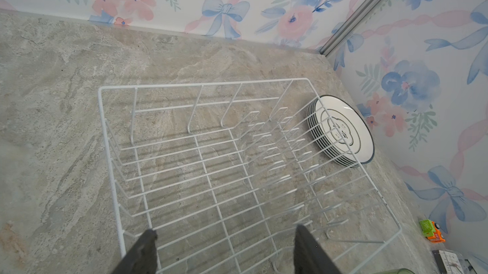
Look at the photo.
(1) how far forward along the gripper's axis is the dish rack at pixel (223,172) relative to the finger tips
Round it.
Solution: 29 centimeters
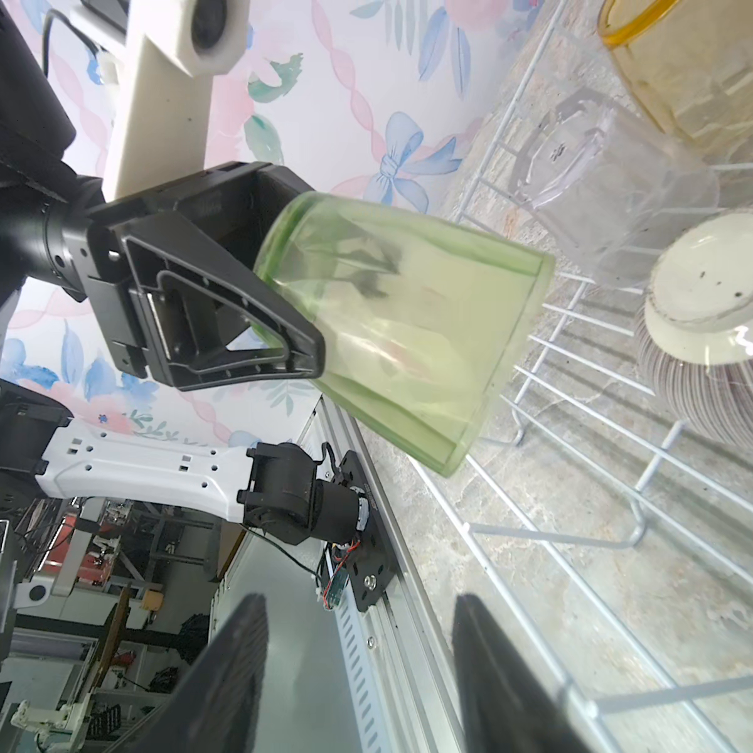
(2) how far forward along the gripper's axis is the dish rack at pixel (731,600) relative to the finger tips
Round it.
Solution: 7 centimeters
